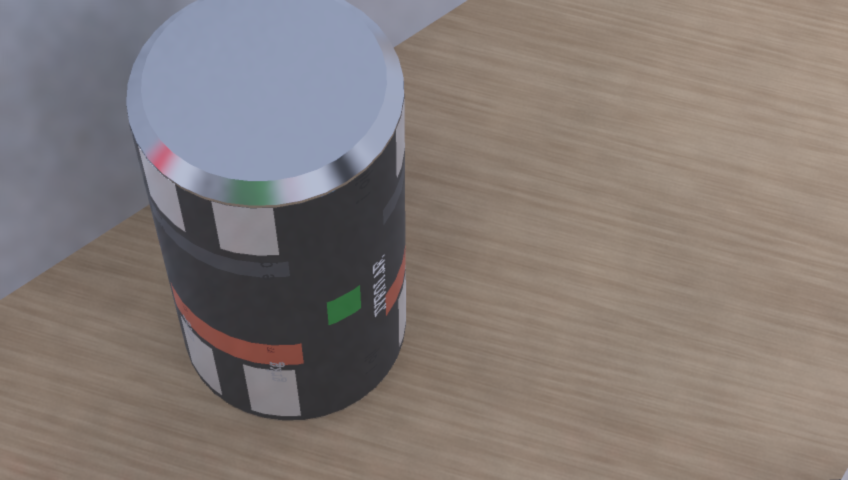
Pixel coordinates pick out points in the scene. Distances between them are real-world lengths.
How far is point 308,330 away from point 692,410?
12.3cm

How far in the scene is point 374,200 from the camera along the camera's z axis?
39.0 cm

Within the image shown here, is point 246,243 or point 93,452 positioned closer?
point 246,243

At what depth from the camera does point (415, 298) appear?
0.492m

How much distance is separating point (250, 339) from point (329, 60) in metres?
0.082

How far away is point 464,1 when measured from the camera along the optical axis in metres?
0.553

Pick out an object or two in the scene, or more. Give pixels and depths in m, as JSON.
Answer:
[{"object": "can", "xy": [278, 197], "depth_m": 0.368}]

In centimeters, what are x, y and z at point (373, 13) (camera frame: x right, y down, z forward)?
(-1.6, -7.3, 52.0)

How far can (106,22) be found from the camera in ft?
1.425

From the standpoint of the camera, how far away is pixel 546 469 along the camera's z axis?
46.3cm

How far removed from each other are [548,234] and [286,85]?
146 millimetres

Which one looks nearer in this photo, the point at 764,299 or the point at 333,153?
the point at 333,153

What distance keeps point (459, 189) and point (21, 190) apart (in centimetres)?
13.6

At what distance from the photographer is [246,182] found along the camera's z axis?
1.206 ft

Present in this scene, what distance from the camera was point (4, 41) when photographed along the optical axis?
1.354 ft

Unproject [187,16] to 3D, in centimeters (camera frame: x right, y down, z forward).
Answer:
(-5.7, -5.4, 39.2)

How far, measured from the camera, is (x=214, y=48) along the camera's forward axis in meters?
0.387

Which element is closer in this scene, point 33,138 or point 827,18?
point 33,138
